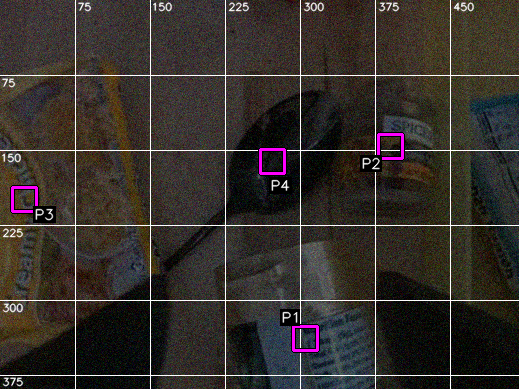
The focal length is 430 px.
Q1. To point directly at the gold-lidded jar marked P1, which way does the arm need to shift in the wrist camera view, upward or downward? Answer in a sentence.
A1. Judging by the wrist camera, the tool tip reaches alignment with the gold-lidded jar marked P1 by moving down.

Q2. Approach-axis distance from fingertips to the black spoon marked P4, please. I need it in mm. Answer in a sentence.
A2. In the gripper's forward direction, the gap from the tips to the black spoon marked P4 measures 106 millimeters.

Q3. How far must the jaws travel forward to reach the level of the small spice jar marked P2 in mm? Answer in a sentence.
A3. The axial distance from the jaws to the small spice jar marked P2 is 83 millimeters.

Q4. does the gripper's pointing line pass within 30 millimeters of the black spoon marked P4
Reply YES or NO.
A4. YES

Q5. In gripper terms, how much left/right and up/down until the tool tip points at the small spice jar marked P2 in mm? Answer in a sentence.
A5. To aim the arm at the small spice jar marked P2, jog it 52 millimeters to the right and 23 millimeters up.

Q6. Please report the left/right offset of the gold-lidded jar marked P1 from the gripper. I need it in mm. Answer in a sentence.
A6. Taken left-right from the claw, the gold-lidded jar marked P1 is located 12 millimeters to the right.

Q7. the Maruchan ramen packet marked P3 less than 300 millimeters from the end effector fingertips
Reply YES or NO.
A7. YES

